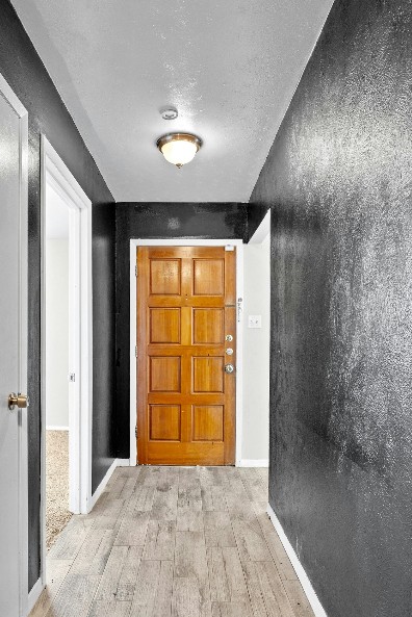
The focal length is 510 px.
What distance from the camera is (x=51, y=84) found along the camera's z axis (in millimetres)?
2509

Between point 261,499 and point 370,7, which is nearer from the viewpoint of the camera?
point 370,7

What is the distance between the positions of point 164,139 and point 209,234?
1.58 metres

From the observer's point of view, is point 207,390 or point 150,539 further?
point 207,390

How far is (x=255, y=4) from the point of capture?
199 centimetres

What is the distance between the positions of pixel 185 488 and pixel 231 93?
2764mm

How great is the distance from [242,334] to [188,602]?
279 centimetres

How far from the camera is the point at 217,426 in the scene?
4629 millimetres

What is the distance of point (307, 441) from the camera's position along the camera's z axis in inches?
88.5

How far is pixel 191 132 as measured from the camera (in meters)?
3.17

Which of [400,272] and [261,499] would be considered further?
[261,499]

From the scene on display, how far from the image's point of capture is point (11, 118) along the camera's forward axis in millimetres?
1927

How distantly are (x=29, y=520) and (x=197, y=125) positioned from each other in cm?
230

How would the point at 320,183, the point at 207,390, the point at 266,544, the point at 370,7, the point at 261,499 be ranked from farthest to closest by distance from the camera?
1. the point at 207,390
2. the point at 261,499
3. the point at 266,544
4. the point at 320,183
5. the point at 370,7

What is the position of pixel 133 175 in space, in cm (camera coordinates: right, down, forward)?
(-55, -101, 394)

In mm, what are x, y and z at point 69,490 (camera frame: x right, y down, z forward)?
(-944, 1257, 3416)

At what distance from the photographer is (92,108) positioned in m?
2.81

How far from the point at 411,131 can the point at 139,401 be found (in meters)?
3.74

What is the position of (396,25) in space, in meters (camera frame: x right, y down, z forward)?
(0.47, -0.70, 1.34)

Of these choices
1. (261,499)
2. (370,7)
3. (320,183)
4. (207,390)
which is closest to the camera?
(370,7)

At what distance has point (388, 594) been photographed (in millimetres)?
1317

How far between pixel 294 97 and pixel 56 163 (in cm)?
124

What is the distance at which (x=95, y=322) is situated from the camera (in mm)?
3730
